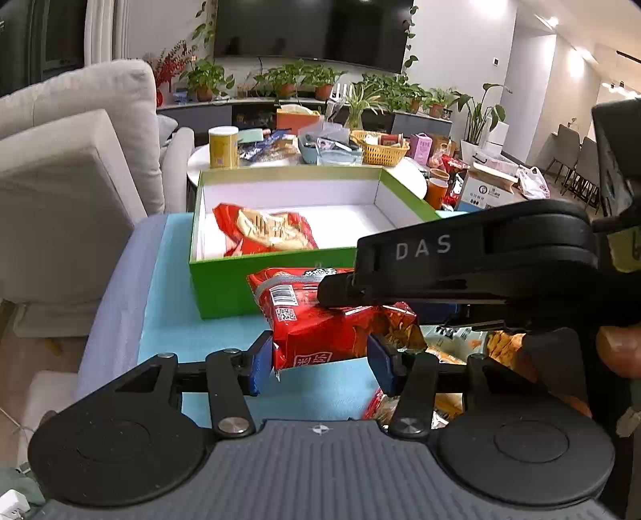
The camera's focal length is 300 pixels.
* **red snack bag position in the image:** column 320, row 320
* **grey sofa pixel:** column 72, row 180
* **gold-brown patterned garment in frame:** N
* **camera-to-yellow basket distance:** 35.1 inches
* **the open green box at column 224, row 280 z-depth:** 9.4 inches
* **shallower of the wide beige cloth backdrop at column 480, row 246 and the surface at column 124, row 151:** Wide beige cloth backdrop not visible
